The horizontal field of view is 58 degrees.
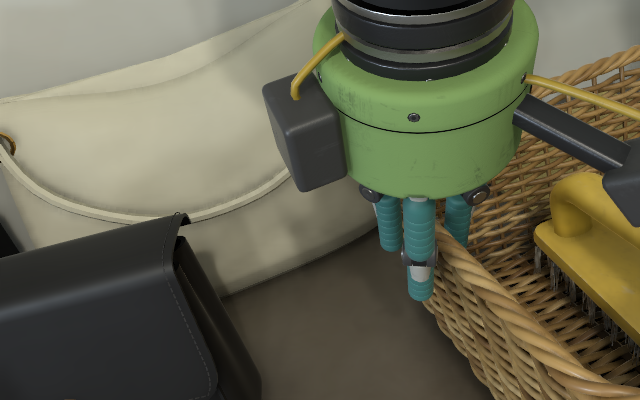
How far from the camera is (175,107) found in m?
0.456

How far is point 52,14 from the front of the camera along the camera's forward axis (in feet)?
1.577

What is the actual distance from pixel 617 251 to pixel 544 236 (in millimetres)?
47

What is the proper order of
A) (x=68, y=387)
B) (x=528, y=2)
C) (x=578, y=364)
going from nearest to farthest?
1. (x=578, y=364)
2. (x=68, y=387)
3. (x=528, y=2)

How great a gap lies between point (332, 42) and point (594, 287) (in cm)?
24.5

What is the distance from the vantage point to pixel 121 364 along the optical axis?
0.328 meters

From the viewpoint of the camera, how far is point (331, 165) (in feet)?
0.737

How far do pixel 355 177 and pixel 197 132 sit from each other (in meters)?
0.252

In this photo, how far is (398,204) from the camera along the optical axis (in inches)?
12.20

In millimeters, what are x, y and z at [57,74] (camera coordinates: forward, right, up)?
(502, -229, 109)

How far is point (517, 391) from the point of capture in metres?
0.291

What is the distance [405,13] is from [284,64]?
29.1 centimetres

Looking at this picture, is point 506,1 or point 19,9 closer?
point 506,1

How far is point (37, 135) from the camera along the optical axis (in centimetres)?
43.9

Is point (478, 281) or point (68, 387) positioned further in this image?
point (68, 387)

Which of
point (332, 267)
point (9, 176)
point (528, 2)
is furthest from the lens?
point (528, 2)

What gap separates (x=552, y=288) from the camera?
0.409 meters

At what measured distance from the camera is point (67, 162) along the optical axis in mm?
444

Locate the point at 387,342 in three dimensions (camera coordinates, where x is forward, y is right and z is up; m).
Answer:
(0.418, 0.049, -0.103)

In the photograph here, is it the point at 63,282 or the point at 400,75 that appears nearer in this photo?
the point at 400,75

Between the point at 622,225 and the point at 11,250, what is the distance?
492 mm

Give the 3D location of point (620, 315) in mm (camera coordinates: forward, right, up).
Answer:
(329, 172, -66)

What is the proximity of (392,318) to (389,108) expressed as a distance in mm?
273
